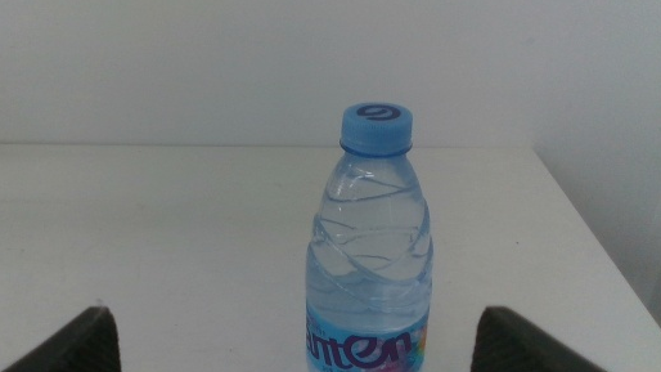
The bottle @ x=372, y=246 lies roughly 14.9 cm from the fingertips.
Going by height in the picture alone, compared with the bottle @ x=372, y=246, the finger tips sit lower.
